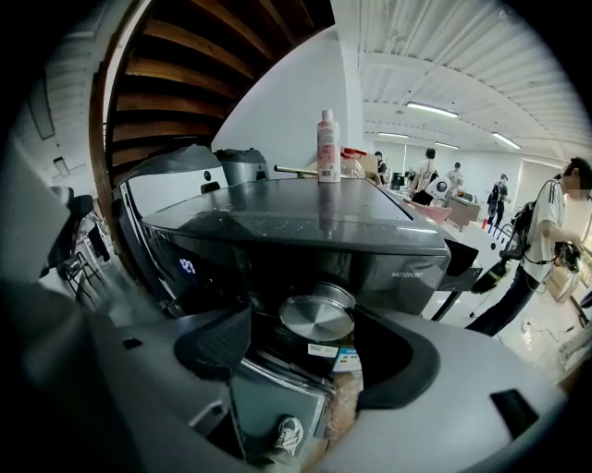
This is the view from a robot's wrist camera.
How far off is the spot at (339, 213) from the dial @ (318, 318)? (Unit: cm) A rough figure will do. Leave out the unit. 9
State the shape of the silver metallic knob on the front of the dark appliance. round disc
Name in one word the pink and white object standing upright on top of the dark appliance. bottle
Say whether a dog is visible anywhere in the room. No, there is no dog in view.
